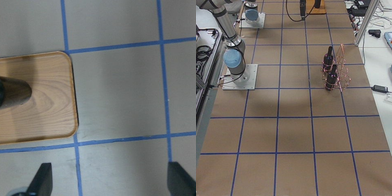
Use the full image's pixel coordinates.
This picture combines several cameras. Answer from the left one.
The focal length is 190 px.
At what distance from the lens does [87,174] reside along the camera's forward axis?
50.0 cm

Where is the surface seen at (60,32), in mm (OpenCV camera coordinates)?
(-96, -168, 483)

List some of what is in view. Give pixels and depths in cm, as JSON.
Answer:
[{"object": "tray", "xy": [44, 119], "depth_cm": 49.1}]

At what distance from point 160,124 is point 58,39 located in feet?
1.121

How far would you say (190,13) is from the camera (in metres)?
0.480

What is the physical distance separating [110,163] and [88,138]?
0.089 m

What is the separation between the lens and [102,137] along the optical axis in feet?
1.624

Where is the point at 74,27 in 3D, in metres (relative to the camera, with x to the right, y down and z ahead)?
(-0.061, -0.179, 0.482)

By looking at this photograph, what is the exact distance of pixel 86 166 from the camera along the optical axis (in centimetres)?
49.9

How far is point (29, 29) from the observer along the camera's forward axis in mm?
483

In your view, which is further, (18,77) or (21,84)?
(18,77)

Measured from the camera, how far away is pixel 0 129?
1.616ft

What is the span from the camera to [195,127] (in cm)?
49.4

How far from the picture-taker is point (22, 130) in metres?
0.492

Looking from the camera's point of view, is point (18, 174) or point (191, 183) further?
point (18, 174)

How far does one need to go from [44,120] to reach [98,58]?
0.696 ft

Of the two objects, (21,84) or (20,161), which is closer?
(21,84)

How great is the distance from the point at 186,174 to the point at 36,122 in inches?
16.82
